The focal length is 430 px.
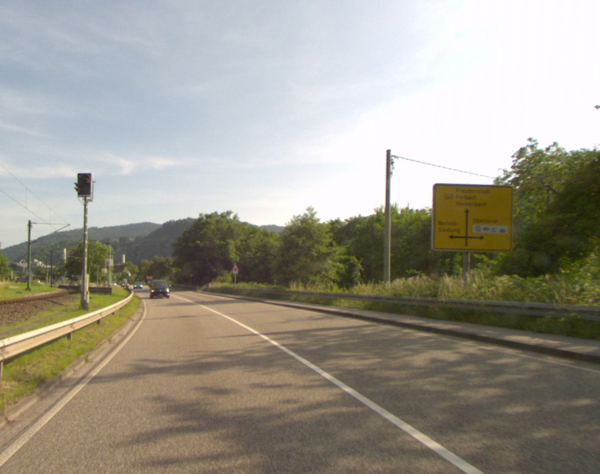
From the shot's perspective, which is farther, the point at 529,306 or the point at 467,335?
the point at 529,306

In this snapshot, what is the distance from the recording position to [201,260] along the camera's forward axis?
2755 inches

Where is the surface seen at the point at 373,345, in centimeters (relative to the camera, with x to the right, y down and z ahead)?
(153, 247, 1003)

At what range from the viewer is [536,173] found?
23010mm

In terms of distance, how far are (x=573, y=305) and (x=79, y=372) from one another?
10.5 meters

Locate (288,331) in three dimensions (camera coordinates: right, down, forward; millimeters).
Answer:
(-444, 2878, 13060)

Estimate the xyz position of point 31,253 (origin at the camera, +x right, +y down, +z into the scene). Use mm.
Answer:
(-27582, 1407, 39344)

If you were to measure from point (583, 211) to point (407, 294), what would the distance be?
8555 mm

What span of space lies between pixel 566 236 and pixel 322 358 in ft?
49.0

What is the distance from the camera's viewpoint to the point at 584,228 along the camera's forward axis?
68.0ft

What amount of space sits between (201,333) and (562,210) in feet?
52.8

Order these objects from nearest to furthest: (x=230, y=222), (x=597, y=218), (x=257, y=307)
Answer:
(x=597, y=218) < (x=257, y=307) < (x=230, y=222)

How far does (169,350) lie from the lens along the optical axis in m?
10.2

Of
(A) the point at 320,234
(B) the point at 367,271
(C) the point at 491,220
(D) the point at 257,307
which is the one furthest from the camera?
(B) the point at 367,271

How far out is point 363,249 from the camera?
69.3m

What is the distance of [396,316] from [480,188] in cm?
509

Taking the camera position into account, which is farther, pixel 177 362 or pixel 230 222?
pixel 230 222

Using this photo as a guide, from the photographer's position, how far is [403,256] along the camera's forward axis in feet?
188

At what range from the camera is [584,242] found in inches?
774

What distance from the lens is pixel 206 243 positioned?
70426 mm

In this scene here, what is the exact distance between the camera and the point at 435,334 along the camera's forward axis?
11638 mm

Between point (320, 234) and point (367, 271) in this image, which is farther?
point (367, 271)

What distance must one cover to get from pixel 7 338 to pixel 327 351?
7.59 m
